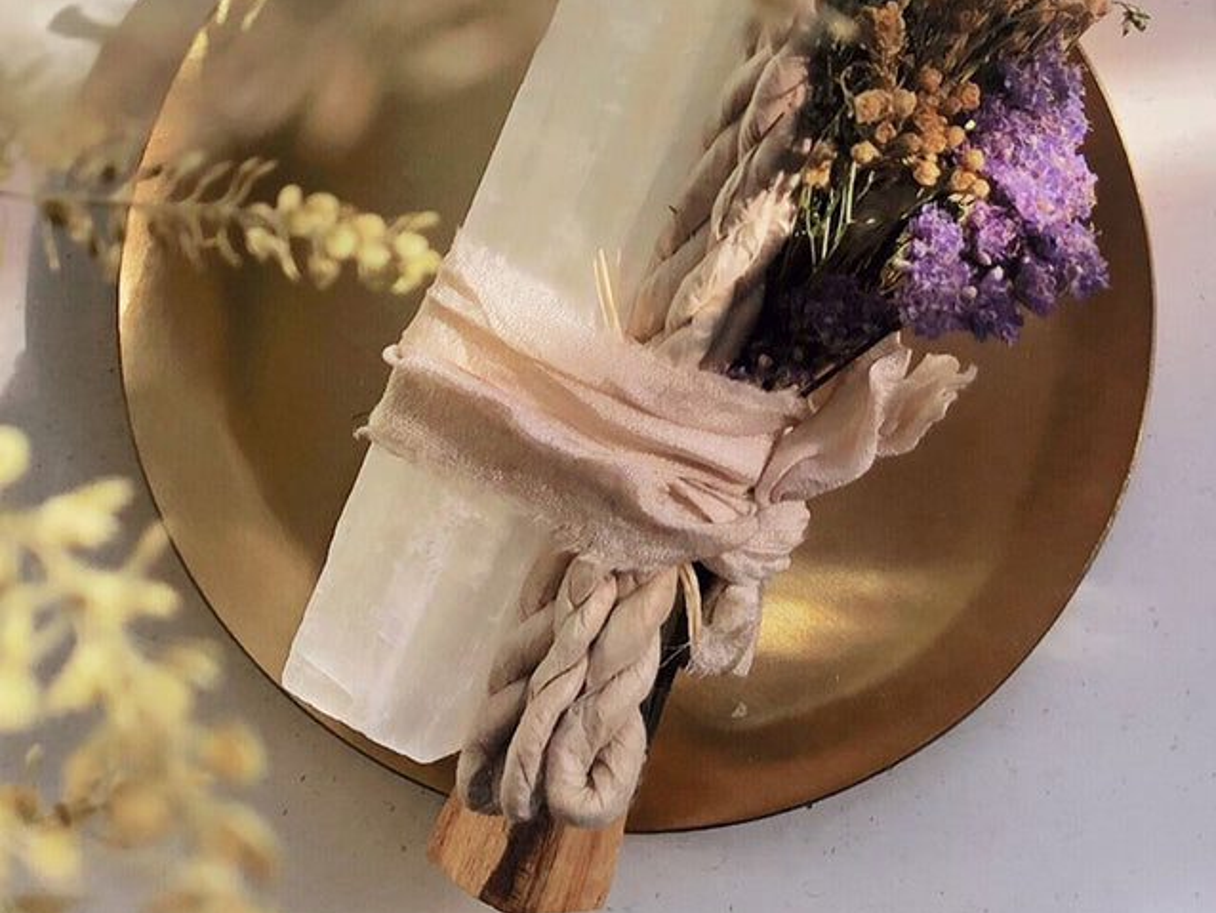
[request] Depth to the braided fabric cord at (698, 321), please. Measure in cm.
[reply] Approximately 36.2 centimetres.
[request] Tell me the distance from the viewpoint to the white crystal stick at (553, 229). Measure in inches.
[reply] The camera is 14.9 inches from the white crystal stick at (553, 229).
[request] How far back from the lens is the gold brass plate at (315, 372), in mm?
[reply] It's about 397 millimetres away.
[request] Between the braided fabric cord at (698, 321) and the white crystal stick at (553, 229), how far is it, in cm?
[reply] It's about 2.8 centimetres.
